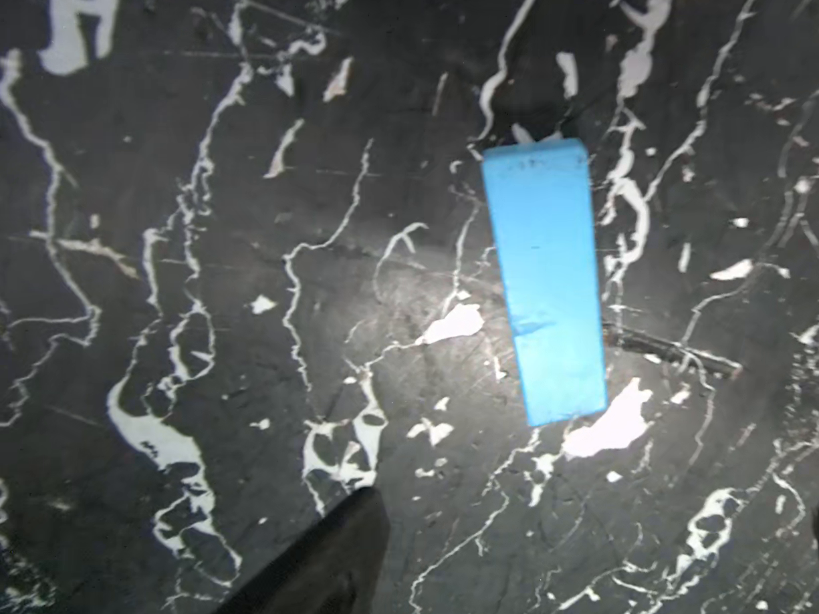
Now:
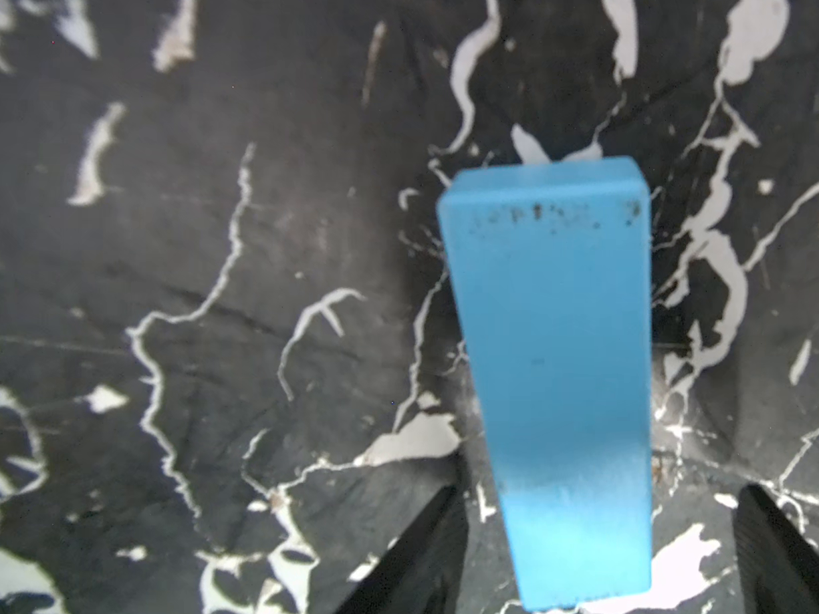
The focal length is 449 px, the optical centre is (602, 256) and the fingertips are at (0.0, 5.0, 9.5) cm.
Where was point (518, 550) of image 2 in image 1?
[526, 378]
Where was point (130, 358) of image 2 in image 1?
[283, 275]
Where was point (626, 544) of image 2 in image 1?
[590, 368]
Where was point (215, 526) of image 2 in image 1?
[320, 398]
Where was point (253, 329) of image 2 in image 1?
[360, 251]
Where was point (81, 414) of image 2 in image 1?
[246, 316]
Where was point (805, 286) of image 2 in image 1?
[680, 209]
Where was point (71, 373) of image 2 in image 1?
[244, 287]
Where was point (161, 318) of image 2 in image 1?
[306, 246]
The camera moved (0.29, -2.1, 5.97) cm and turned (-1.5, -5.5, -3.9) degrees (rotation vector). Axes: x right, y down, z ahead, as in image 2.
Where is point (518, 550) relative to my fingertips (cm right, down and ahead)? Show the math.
Same point in image 1: (526, 378)
Lens distortion: small
Corrected for the turn = (526, 378) rotated by (1.5, 5.5, 3.9) degrees = (563, 360)
Parallax in y = 360 - 550 = -190 px
Pixels from centre = 360 - 256 = 104 px
Depth = (focal length * move down - pixels from centre * move ahead) / parallax = (449 * (-2.1) - 104 * 5.97) / (-190) = (-942.9 - 620.88) / (-190) = -1563.78 / (-190) = 8.2 cm
Right of the camera ~ -1.5 cm
Down from the camera ~ 5.0 cm
Offset = (right, down, depth) - fingertips = (-1.5, 5.0, 8.2) - (0.0, 5.0, 9.5) = (-1.5, 0.0, -1.3) cm
Would closing now pinch that exact spot? yes
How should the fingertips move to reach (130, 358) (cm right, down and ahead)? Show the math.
Same point in image 1: (283, 275)
Lens distortion: small
Corrected for the turn = (283, 275) rotated by (1.5, 5.5, 3.9) degrees = (344, 243)
Parallax in x = 344 - 130 = 214 px
Pixels from centre = 344 - 602 = -258 px
Depth = (focal length * move right - pixels from centre * move ahead) / parallax = (449 * 0.29 - (-258) * 5.97) / 214 = (130.21 - (-1540.26)) / 214 = 1670.47 / 214 = 7.8 cm
Right of the camera = (x - centre x) * depth / focal length = (130 - 602) * 7.8 / 449 = -8.2 cm
Down from the camera = (y - centre y) * depth / focal length = (358 - 256) * 7.8 / 449 = 1.8 cm
Offset = (right, down, depth) - fingertips = (-8.2, 1.8, 7.8) - (0.0, 5.0, 9.5) = (-8.2, -3.2, -1.7) cm
Would closing now pinch that exact spot? no
